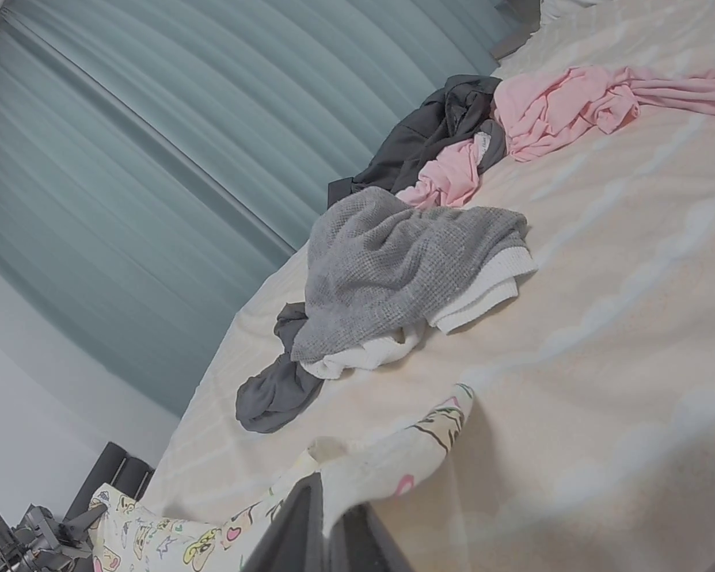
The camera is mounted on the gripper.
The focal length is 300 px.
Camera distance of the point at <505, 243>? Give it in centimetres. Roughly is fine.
Approximately 21 cm.
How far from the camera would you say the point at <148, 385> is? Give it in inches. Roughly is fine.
69 in or so.
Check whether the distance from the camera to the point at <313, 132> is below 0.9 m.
no
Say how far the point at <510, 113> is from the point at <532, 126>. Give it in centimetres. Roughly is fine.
Around 4 cm, point to point.
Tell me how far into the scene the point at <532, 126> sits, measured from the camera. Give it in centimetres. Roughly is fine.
The point at <532, 126> sits about 31 cm away.
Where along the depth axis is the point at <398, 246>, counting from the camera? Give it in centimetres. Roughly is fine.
I'd say 25 cm.
